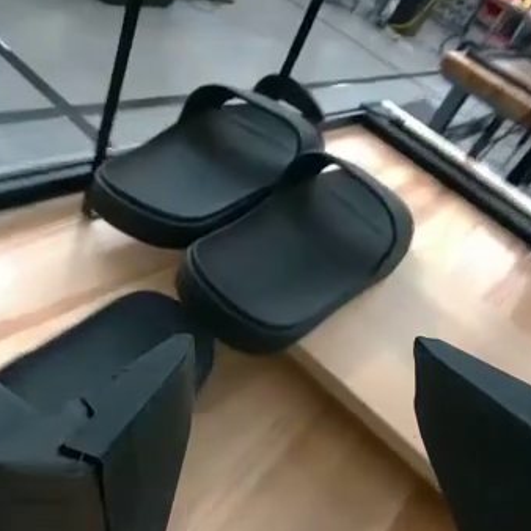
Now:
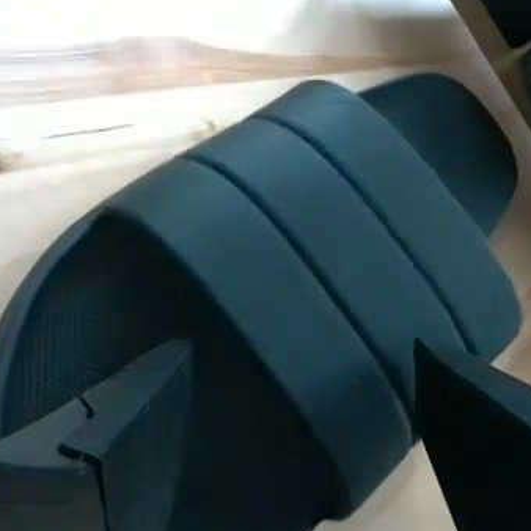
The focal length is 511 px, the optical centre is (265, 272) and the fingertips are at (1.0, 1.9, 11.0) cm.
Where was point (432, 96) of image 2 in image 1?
[139, 308]
